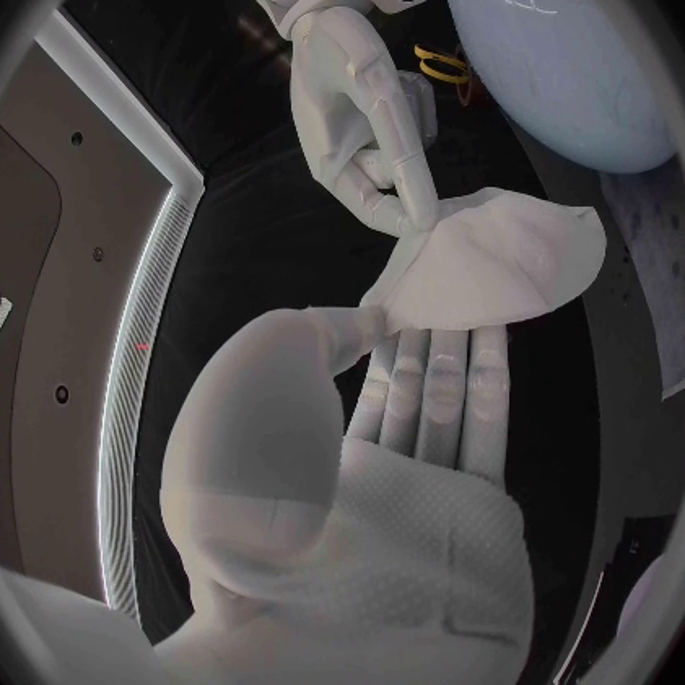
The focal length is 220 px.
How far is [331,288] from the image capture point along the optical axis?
0.689m

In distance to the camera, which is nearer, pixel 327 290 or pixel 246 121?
pixel 327 290

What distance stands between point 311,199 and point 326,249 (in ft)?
0.800

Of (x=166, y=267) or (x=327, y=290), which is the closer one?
(x=327, y=290)

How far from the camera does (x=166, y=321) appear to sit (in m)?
1.010

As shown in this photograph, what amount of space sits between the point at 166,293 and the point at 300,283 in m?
0.986

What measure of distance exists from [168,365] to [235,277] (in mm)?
522

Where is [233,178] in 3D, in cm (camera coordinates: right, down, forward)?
(-67.1, -82.0, 113.4)

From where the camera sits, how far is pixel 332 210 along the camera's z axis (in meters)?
0.774

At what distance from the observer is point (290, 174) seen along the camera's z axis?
929 millimetres

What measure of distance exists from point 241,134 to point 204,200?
1.489 ft

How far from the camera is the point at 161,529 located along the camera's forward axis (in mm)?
676

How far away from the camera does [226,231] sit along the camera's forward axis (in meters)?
0.995

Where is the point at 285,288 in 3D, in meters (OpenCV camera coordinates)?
(-0.199, -0.151, 0.754)

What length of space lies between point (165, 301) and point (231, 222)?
58.6cm

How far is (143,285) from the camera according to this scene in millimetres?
948

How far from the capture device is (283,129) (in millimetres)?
990

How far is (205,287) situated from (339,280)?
696 millimetres

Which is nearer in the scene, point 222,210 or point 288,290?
point 288,290

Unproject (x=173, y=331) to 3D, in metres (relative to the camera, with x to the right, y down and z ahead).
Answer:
(-0.881, -0.045, 0.956)

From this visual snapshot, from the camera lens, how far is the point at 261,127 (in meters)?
0.994
